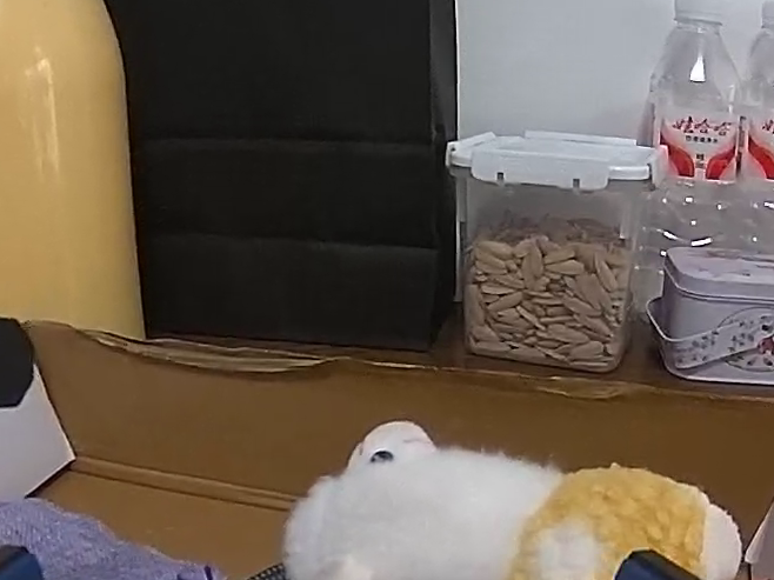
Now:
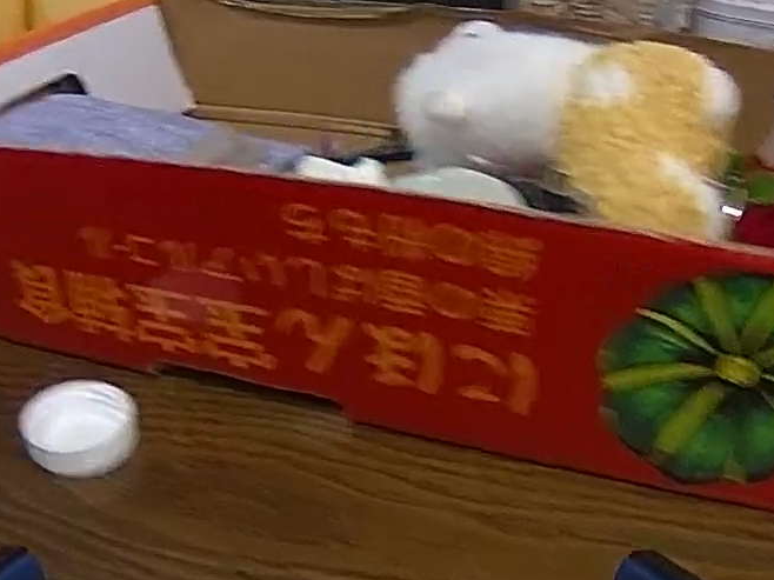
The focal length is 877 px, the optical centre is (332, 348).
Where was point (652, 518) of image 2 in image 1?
out of view
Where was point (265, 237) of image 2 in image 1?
out of view
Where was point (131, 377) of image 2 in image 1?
out of view
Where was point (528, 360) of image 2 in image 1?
out of view
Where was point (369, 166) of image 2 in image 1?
out of view
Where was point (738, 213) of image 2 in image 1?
out of view
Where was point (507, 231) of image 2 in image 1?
out of view
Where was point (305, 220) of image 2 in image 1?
out of view
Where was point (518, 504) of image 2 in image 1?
out of view
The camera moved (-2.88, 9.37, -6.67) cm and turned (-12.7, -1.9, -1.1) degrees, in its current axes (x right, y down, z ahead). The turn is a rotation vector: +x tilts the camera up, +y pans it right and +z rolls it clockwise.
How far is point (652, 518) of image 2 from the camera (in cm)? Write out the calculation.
Same point in image 1: out of view, so can't triangulate
Estimated depth ≈ 20.5 cm
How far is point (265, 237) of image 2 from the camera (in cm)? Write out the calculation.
Same point in image 1: out of view, so can't triangulate
Estimated depth ≈ 21.2 cm
